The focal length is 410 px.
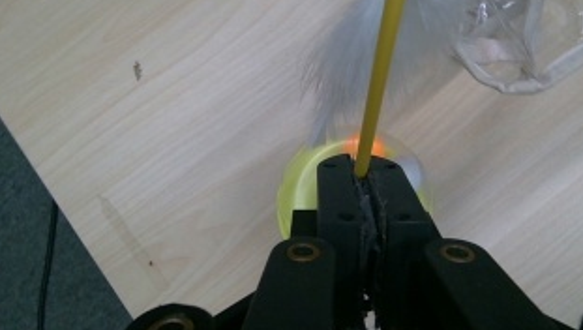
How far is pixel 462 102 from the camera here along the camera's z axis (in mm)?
301

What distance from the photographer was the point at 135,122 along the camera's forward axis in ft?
1.087

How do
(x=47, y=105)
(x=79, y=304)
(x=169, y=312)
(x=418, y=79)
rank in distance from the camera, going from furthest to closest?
1. (x=79, y=304)
2. (x=47, y=105)
3. (x=418, y=79)
4. (x=169, y=312)

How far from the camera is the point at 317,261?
0.072m

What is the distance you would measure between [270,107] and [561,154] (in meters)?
0.222

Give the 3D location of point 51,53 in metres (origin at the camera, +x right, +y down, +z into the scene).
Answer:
(-0.196, -0.092, 0.348)

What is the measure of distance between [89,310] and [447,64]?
987 mm

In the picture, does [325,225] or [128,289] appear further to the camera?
[128,289]

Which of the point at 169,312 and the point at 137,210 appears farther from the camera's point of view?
the point at 137,210

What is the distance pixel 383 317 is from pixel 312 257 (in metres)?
0.024

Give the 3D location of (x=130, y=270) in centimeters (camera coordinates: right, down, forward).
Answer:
(-12.2, 8.1, 31.7)

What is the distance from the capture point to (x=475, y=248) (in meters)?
0.074

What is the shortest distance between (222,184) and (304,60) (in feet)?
0.379

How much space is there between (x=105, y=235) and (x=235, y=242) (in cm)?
10.2

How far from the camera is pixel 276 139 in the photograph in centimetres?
31.5

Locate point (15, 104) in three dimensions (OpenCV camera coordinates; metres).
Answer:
(-0.223, -0.049, 0.346)

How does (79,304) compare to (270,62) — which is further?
(79,304)

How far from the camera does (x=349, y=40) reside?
31.8 centimetres

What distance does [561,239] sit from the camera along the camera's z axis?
281 millimetres

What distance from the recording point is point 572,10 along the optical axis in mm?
299

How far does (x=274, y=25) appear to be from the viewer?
327mm

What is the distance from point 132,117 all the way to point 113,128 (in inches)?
0.68

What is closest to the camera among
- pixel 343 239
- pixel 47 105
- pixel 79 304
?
pixel 343 239
